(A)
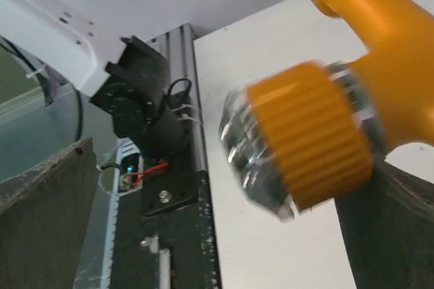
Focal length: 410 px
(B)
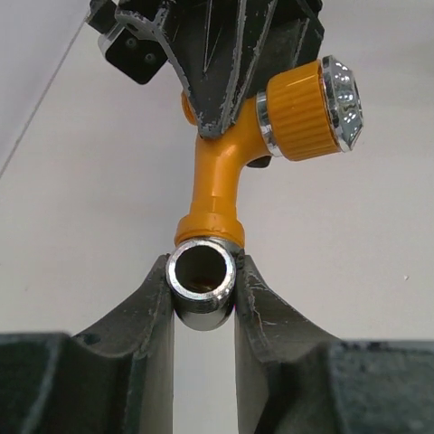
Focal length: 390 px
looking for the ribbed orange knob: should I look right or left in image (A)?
right
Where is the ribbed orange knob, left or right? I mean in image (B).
right
